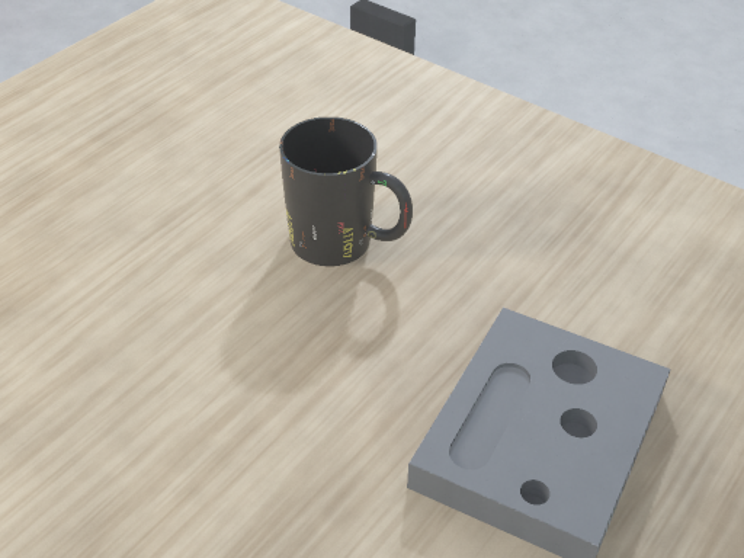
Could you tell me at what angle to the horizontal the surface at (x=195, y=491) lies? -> approximately 0°
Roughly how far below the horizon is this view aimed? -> approximately 44°
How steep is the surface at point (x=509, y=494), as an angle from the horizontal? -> approximately 0°
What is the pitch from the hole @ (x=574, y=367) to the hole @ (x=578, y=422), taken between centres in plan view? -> approximately 0.05 m
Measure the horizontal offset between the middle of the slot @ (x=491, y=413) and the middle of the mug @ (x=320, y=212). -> approximately 0.23 m
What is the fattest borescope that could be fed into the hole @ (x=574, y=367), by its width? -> approximately 0.03 m
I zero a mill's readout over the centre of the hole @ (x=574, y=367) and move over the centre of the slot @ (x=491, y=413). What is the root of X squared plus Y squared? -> approximately 0.07 m
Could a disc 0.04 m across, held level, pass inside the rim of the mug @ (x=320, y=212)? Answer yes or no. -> yes
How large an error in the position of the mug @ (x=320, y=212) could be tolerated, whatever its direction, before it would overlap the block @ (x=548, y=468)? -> approximately 0.10 m
